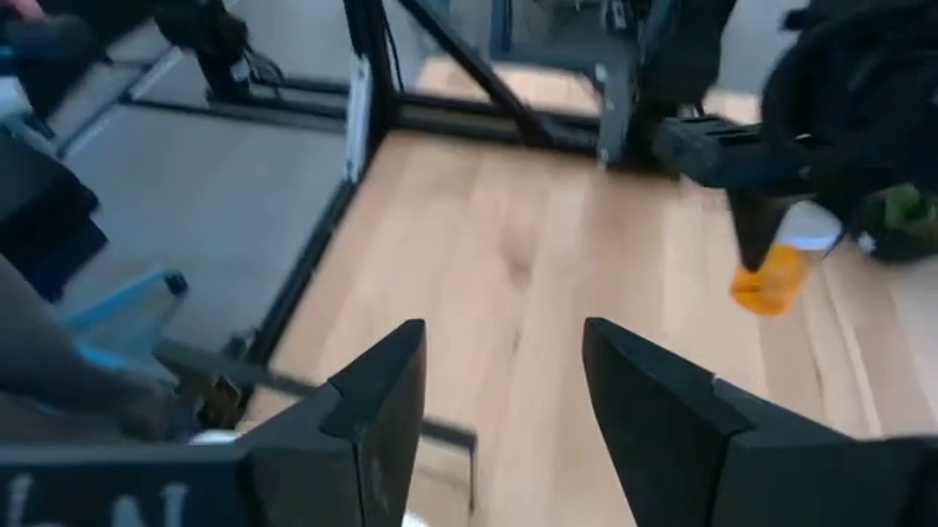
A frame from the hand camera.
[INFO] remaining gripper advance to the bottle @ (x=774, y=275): 17.9 centimetres
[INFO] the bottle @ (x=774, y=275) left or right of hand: right
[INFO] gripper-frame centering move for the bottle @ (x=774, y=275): 18.1 centimetres right, 5.7 centimetres down
